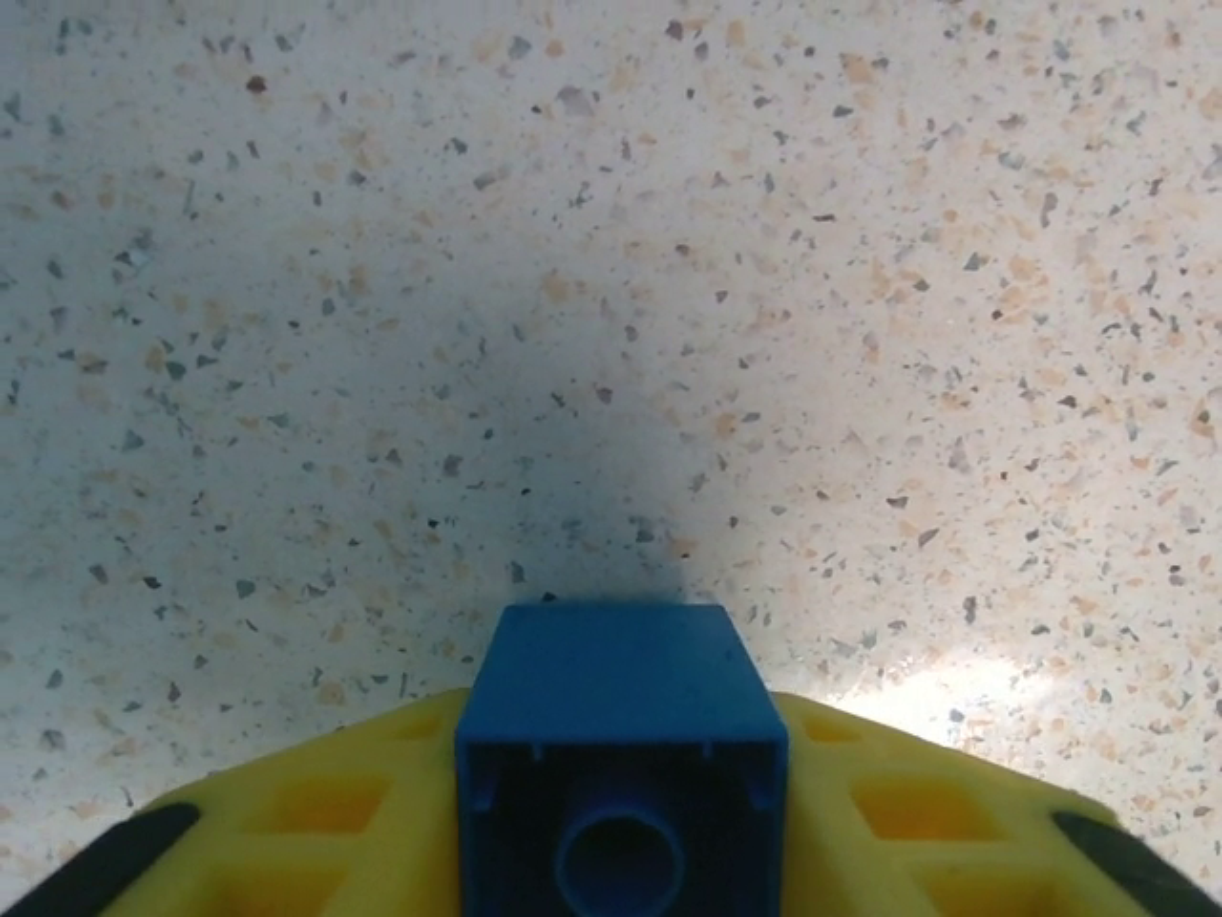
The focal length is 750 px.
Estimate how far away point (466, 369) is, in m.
0.106
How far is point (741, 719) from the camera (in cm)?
7.2
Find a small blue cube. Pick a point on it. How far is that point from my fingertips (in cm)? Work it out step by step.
Where the fingertips would meet: at (620, 730), depth ≈ 9.3 cm
Small blue cube: at (621, 740), depth ≈ 6.8 cm
Ahead = object depth - fingertip depth = 6.8 - 9.3 = -2.5 cm
Right of the fingertips ≈ 0.0 cm
Down from the fingertips ≈ -0.8 cm
Total distance = √(ahead² + right² + down²) = √((-2.5)² + 0.0² + (-0.8)²) = 2.6 cm
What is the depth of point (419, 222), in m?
0.103
